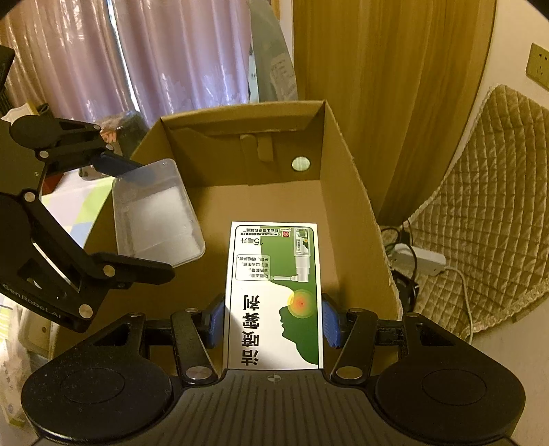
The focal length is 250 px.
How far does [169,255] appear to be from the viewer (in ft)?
0.487

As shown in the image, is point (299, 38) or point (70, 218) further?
point (299, 38)

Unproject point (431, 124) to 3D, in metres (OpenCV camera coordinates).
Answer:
(0.417, -0.300, 0.537)

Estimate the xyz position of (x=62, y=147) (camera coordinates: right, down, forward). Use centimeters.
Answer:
(-14.2, -6.1, 12.1)

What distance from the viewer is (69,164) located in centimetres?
13.1

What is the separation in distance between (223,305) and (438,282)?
669mm

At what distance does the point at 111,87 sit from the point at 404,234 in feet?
5.250

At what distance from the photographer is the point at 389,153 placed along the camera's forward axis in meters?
0.624

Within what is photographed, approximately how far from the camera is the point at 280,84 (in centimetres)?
31.8

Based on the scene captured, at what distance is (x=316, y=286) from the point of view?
0.435 ft

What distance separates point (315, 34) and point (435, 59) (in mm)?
289

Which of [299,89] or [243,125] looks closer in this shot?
[243,125]

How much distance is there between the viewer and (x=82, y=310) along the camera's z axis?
0.287 ft

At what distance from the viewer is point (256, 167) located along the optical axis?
1.121 feet

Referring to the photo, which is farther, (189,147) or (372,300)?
(189,147)

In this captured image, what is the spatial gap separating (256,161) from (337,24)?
34.7cm

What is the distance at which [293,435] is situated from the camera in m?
0.037

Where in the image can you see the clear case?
(154, 216)
